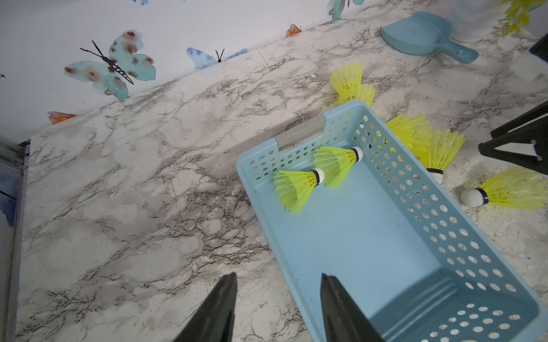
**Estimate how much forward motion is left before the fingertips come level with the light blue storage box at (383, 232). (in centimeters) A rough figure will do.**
16

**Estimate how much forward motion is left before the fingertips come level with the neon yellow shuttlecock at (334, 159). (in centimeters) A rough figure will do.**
21

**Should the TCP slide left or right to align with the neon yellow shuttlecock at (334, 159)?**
right

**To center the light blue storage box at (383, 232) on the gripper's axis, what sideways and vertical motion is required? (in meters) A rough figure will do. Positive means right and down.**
[0.16, 0.12]

